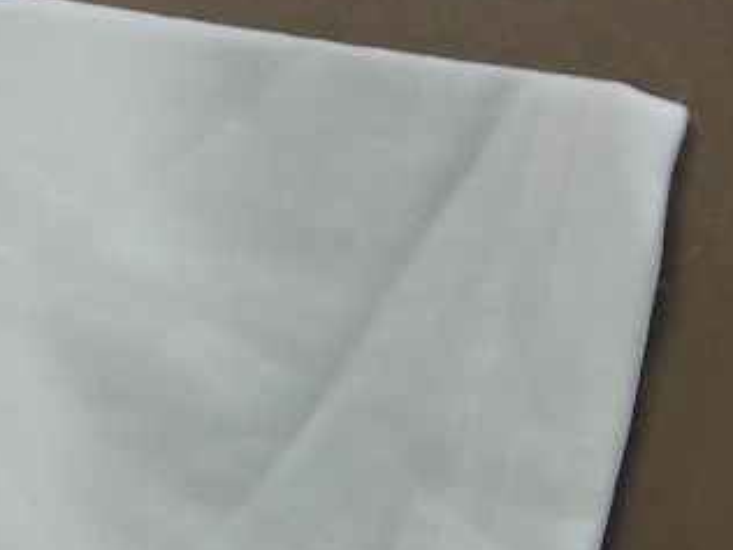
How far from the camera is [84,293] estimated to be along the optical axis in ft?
0.58

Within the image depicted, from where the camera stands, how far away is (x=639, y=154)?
14.9 cm

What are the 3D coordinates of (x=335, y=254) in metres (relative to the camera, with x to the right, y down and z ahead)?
(-0.005, -0.003, 0.164)

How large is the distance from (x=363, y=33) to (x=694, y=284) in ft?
0.20

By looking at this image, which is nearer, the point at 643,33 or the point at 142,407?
the point at 643,33

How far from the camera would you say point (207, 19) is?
168mm

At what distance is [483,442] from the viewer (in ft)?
0.53

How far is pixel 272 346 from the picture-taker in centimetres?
16.9

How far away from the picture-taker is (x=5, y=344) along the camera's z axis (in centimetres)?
18.1

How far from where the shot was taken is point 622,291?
15.2 cm

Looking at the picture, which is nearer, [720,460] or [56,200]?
[720,460]

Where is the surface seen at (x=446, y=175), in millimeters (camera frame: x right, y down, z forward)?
(12, -15, 158)

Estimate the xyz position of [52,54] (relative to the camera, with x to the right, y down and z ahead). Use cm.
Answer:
(-5.0, -3.5, 17.3)

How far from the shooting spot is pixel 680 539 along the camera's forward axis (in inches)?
6.14

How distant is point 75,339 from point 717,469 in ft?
0.33

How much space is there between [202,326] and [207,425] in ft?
0.05

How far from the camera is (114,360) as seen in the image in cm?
17.6

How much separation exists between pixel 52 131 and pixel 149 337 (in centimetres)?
3.7

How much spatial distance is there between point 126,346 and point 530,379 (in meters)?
0.07

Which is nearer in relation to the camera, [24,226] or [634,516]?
[634,516]
